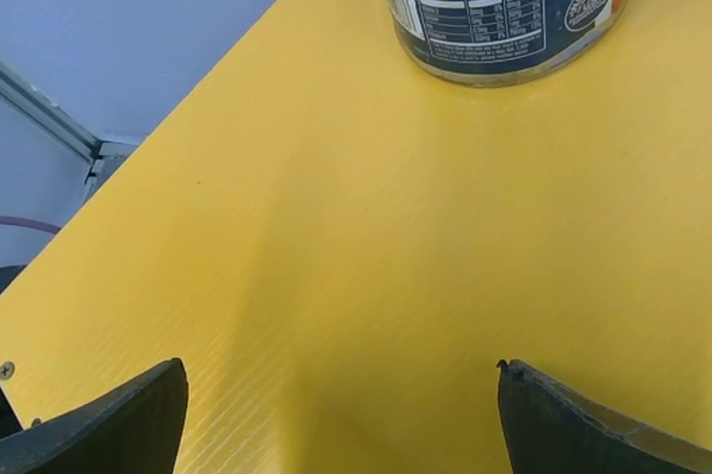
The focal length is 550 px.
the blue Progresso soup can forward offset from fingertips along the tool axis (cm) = 9.3
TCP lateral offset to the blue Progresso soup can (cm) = 4.2 right
